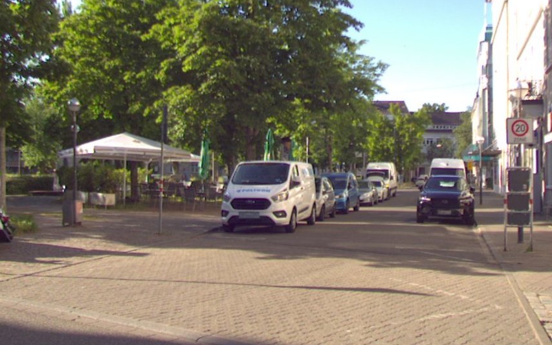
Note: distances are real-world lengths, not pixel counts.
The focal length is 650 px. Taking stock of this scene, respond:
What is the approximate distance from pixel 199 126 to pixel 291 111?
16.2ft

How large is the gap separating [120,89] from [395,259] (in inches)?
882

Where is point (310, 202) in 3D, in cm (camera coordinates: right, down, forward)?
(108, 89, 1991)

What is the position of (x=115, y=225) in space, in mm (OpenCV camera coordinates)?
(-4166, 1335, 16928)

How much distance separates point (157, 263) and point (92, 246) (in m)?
2.93

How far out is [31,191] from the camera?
36710 mm

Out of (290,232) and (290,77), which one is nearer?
(290,232)

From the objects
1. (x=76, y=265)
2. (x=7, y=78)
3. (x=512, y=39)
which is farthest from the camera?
(x=512, y=39)

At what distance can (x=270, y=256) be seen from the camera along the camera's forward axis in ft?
38.3

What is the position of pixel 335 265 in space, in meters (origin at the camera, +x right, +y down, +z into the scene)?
(0.98, 1.46, 10.54)

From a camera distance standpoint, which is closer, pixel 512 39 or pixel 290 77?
pixel 290 77

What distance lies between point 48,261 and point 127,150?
1421 centimetres

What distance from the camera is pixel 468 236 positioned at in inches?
618

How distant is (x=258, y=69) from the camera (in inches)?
964

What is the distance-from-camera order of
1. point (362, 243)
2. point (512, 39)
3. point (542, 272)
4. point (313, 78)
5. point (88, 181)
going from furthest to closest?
1. point (512, 39)
2. point (88, 181)
3. point (313, 78)
4. point (362, 243)
5. point (542, 272)

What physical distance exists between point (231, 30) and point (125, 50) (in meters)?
4.98

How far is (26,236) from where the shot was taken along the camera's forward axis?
545 inches

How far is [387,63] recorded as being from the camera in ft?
141

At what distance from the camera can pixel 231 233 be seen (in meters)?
15.8

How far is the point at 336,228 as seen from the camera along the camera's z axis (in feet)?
57.9

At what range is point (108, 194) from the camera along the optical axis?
25.1 m

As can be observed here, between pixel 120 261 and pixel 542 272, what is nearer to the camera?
pixel 542 272

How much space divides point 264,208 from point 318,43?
10.9m
